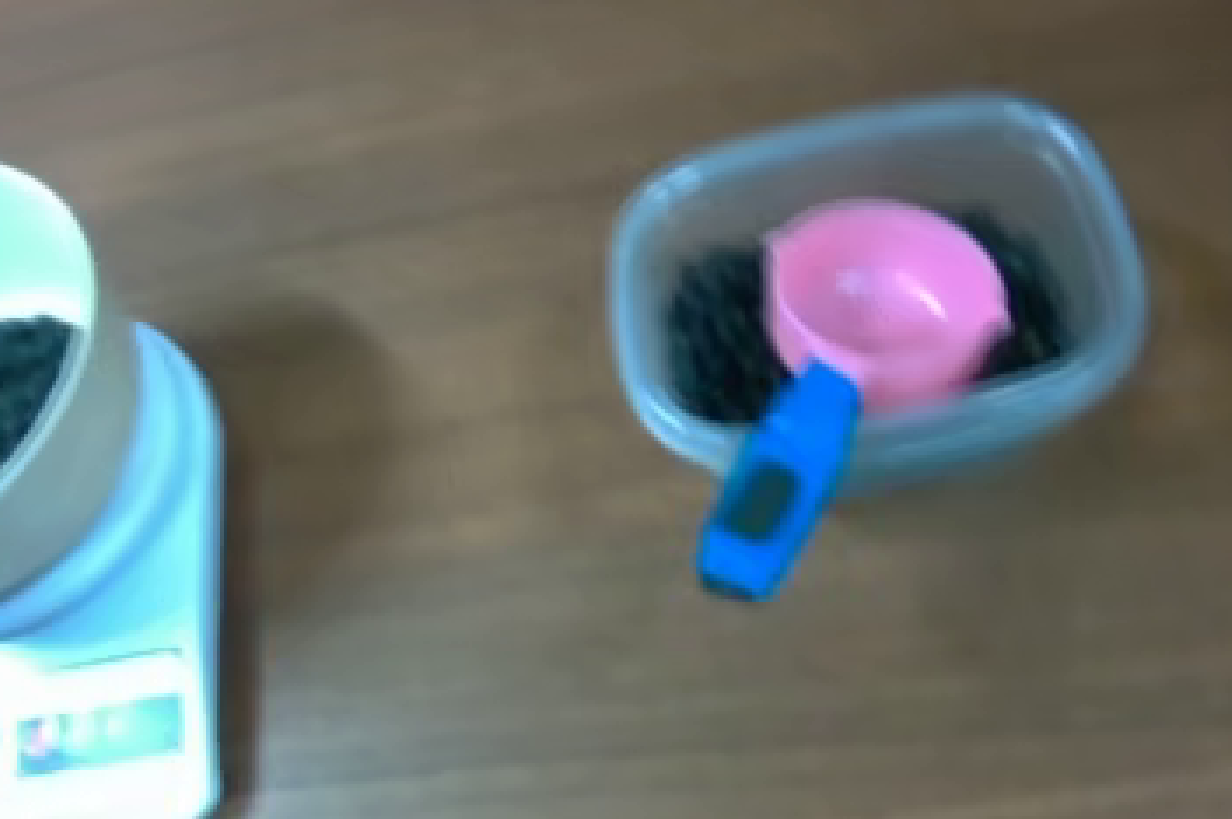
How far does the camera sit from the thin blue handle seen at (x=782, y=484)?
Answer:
approx. 31.3 centimetres
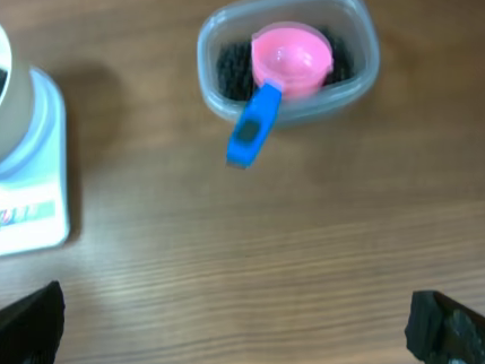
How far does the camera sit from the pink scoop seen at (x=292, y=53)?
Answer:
approx. 36.1 centimetres
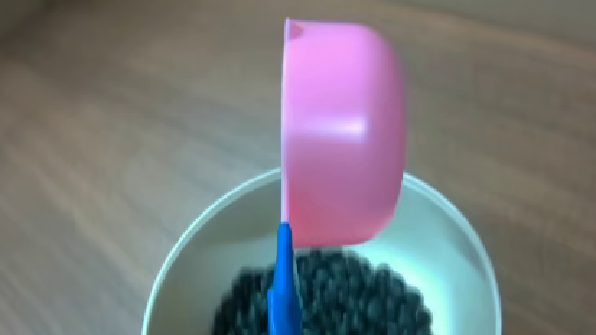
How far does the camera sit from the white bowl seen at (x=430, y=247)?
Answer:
approx. 24.6 centimetres
